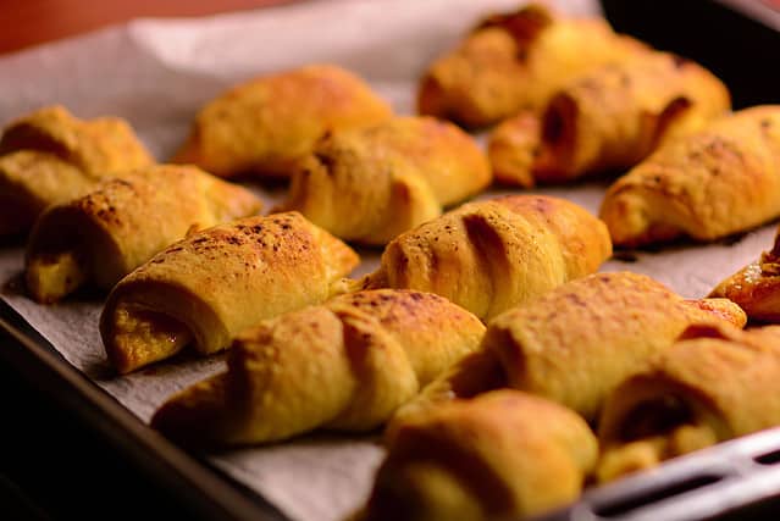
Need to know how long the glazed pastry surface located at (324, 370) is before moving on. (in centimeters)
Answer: ~9.1 centimeters
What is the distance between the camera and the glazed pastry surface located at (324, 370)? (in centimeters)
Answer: ~46.2 centimeters
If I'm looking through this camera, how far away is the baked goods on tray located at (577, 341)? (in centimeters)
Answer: ~46.0 centimeters
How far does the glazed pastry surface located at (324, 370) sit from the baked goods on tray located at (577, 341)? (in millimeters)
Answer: ~68 millimeters
